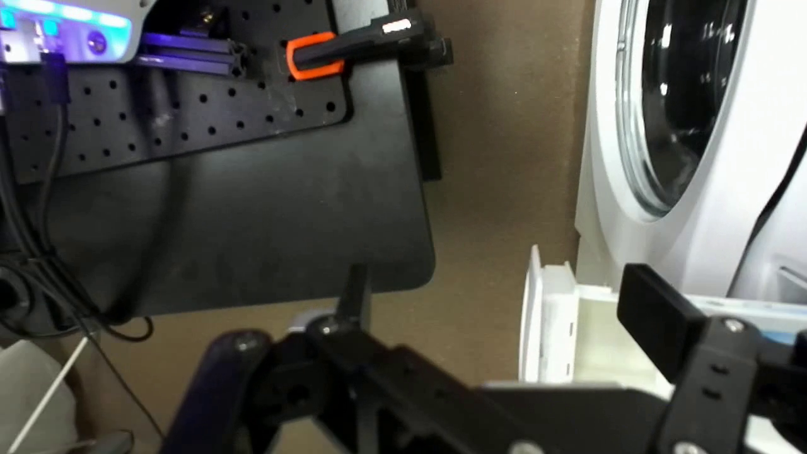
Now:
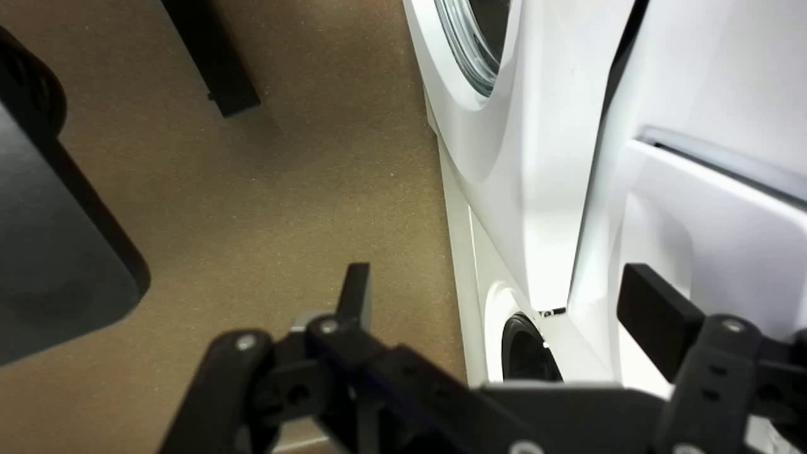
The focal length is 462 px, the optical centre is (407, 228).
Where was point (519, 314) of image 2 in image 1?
hidden
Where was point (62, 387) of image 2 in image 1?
hidden
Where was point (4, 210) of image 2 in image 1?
[388, 214]
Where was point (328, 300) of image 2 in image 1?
[441, 355]
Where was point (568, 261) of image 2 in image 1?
hidden
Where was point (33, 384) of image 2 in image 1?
[194, 351]
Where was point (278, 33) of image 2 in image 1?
[469, 130]
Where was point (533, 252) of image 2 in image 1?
hidden
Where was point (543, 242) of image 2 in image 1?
hidden
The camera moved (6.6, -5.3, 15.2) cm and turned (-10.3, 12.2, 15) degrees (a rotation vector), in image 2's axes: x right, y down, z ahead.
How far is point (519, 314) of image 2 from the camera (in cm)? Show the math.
In image 1: hidden, so can't triangulate
Depth ≈ 55.7 cm
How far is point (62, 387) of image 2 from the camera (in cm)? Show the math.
In image 1: hidden, so can't triangulate
Depth ≈ 101.4 cm
